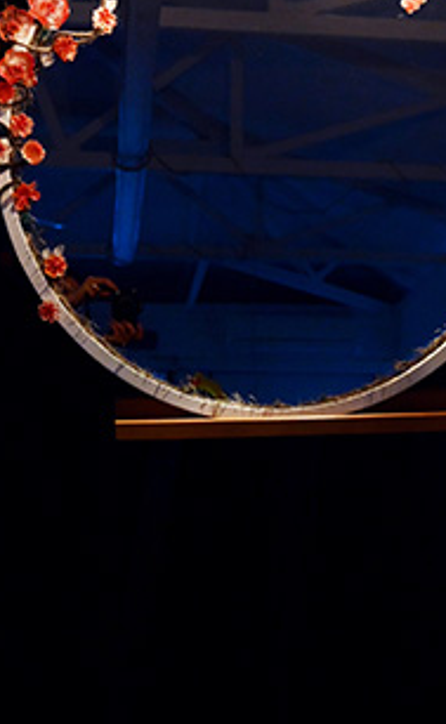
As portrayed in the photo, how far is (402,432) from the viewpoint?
55.2 inches

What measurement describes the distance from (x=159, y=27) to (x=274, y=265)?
0.30 metres

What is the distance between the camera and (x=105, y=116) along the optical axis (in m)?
1.43

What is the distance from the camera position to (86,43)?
4.70ft

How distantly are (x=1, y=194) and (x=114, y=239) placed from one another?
0.46 feet

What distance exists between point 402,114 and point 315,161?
0.11 m

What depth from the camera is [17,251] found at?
1.44m

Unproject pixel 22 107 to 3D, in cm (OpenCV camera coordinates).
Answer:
(-23, -29, 144)

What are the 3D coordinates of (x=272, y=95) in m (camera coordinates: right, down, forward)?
(0.06, -0.30, 1.43)

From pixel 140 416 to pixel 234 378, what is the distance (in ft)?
0.37

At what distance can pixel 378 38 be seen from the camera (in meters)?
1.45

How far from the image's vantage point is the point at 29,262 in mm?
1438

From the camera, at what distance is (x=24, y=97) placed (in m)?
1.44

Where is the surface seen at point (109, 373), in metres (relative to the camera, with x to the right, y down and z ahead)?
(-0.13, 0.01, 1.52)

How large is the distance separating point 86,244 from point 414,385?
1.32ft

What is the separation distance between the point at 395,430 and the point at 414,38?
0.45 metres

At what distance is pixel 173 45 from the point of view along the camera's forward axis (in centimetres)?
142

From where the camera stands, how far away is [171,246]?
1.43 meters
